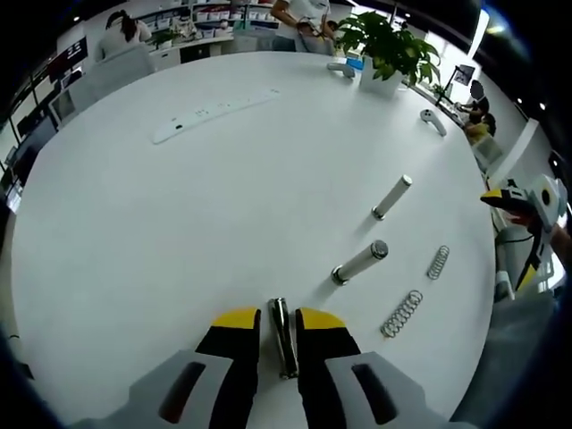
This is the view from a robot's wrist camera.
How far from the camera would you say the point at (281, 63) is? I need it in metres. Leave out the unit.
0.520
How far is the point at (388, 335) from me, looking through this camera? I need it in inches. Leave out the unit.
4.8
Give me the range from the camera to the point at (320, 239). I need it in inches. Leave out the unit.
6.4
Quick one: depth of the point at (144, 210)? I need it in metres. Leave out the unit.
0.152
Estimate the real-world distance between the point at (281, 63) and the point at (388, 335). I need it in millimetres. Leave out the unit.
801
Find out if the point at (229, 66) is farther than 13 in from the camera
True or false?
True.
